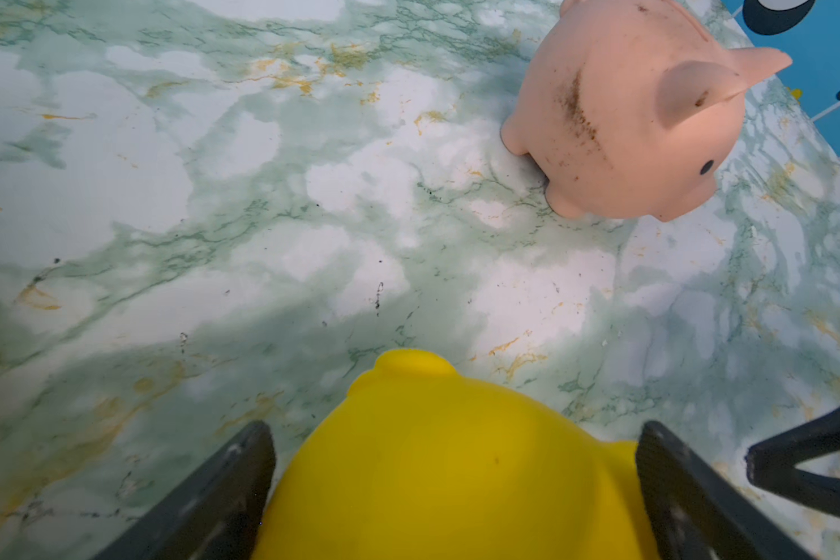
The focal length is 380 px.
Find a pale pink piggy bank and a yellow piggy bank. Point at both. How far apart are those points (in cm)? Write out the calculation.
Pale pink piggy bank: pixel (630, 108), depth ≈ 17.0 cm
Yellow piggy bank: pixel (446, 483), depth ≈ 7.1 cm
Offset in the image plane ≈ 12.5 cm
Depth offset = 17.0 - 7.1 = 9.9 cm
Distance = √(offset in the image plane² + depth offset²) = √(12.5² + 9.9²) = 15.9 cm
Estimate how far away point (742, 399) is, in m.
0.225
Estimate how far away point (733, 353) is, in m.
0.237
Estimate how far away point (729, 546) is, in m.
0.063
